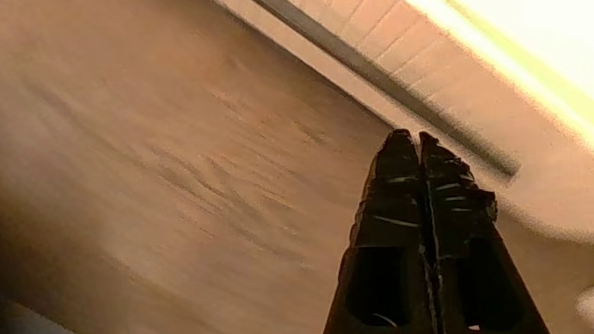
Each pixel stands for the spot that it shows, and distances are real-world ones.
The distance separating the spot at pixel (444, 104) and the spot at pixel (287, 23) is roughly 7.2 in.
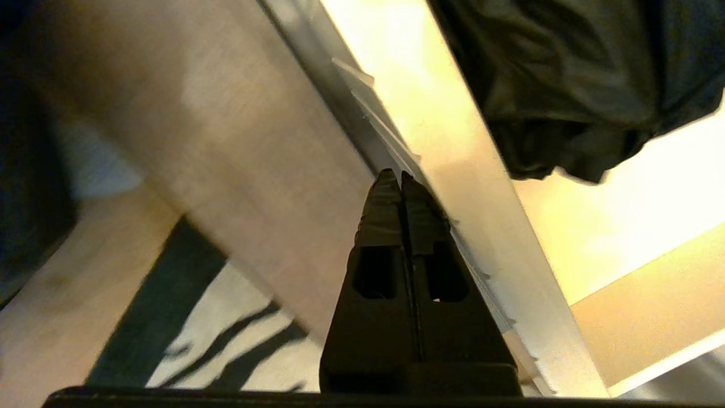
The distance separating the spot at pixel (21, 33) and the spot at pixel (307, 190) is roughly 14.4 in.
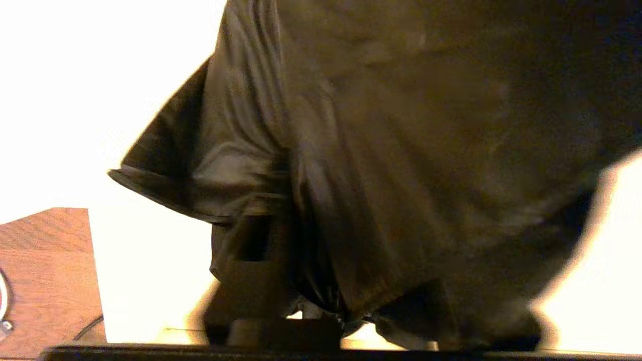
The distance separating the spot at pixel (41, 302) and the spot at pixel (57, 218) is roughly 7.7 in.
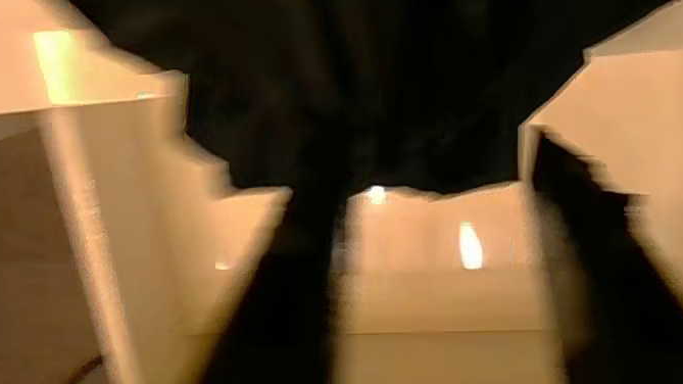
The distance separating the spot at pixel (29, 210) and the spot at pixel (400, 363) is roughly 22.7 in.
